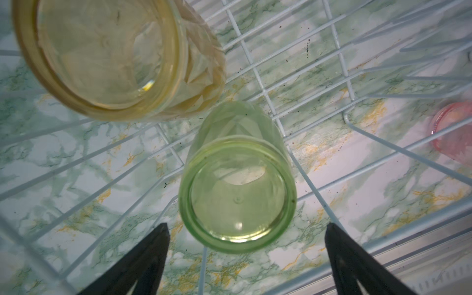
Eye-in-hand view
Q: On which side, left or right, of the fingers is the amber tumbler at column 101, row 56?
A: Left, judging by the image.
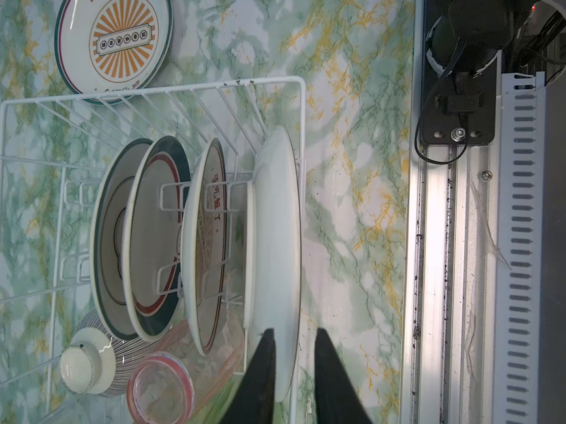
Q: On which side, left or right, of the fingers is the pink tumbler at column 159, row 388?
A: Left, judging by the image.
